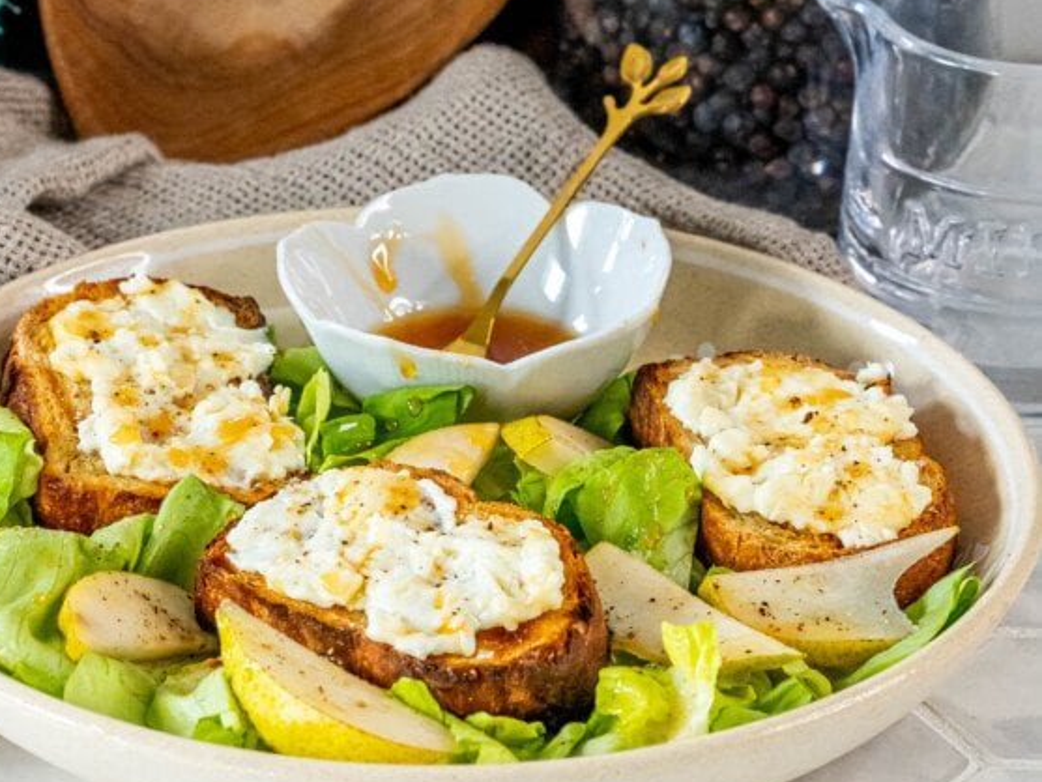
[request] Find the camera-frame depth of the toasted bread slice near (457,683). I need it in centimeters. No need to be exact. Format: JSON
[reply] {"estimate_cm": 72}
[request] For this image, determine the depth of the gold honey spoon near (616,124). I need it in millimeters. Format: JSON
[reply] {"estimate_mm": 862}
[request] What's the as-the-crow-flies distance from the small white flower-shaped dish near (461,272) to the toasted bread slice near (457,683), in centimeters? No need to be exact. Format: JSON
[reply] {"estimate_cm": 16}
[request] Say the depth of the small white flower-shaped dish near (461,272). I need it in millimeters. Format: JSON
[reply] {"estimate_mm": 866}
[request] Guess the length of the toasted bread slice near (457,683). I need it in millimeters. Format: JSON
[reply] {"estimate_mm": 81}
